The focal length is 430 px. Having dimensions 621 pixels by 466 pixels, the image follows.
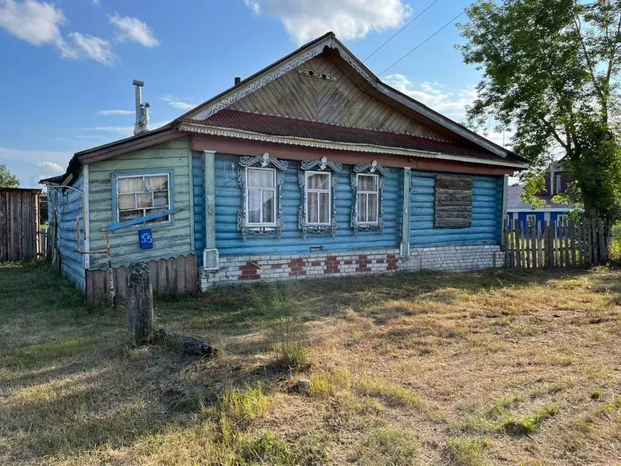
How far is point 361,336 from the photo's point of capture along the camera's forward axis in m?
5.61

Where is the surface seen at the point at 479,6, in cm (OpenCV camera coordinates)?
(636, -850, 1611)

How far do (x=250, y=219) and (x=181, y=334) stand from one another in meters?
3.96

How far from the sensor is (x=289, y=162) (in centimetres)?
973

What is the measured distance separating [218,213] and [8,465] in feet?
21.0

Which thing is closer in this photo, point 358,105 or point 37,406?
point 37,406

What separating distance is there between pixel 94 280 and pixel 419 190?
27.1 ft

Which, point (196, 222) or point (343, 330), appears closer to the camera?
point (343, 330)

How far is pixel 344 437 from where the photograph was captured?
3051 millimetres

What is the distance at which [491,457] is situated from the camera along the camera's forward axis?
282 centimetres

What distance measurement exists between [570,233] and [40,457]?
561 inches

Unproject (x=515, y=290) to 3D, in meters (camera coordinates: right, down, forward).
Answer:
(4.31, 1.22, 8.98)

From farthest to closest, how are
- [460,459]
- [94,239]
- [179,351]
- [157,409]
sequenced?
[94,239] → [179,351] → [157,409] → [460,459]

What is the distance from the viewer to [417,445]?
2.94 metres

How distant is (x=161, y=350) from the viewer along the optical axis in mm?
4887

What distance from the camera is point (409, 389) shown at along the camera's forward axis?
3910 millimetres

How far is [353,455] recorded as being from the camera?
9.33 feet

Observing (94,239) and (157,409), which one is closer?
(157,409)

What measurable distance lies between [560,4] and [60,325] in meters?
16.2

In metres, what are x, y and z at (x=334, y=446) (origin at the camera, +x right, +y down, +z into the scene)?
(0.16, 1.47, 2.94)

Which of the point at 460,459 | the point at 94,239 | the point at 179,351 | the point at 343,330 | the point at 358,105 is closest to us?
the point at 460,459

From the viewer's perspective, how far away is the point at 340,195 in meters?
10.5

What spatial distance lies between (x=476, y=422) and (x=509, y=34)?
49.1ft
